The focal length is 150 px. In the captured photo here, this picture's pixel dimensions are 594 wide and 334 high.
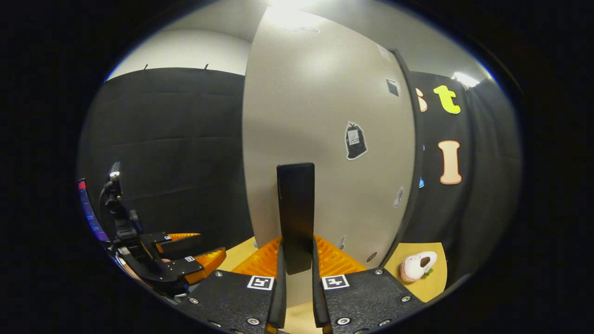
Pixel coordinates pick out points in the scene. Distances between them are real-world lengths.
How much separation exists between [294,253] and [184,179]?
2.528 feet

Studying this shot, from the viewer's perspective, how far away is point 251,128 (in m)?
0.112

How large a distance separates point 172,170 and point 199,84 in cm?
53.7

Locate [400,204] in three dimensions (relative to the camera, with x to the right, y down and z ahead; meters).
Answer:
(0.233, 0.087, 0.271)

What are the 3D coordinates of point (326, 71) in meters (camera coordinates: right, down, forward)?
(0.035, -0.136, 0.138)

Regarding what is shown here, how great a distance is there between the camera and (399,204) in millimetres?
269

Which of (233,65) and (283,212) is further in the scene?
(233,65)

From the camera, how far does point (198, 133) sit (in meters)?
0.624

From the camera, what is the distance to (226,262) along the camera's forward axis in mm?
526

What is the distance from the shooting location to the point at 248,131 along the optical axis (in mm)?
111

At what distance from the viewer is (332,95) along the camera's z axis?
0.146 m

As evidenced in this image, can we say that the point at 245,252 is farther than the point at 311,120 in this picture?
Yes

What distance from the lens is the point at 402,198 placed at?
271 millimetres

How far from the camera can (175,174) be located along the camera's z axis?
566 mm

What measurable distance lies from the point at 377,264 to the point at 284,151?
496mm

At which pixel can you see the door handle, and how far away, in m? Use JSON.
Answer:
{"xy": [295, 208], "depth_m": 0.115}

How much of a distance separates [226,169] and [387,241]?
0.866 metres

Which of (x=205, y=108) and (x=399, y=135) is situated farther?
(x=205, y=108)
